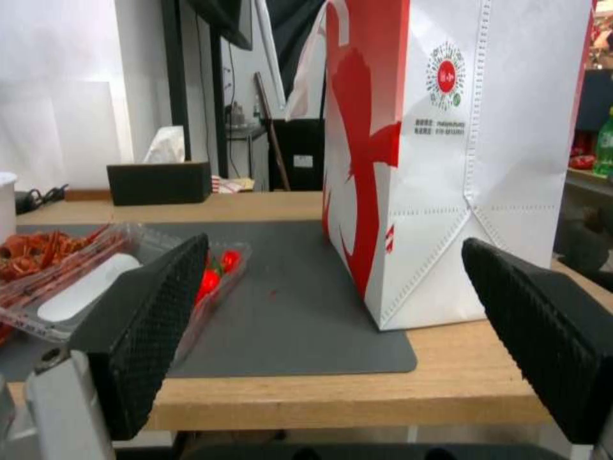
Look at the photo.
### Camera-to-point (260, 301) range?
387 mm

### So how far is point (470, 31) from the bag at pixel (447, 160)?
88 mm

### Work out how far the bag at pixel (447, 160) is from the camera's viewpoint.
300 mm

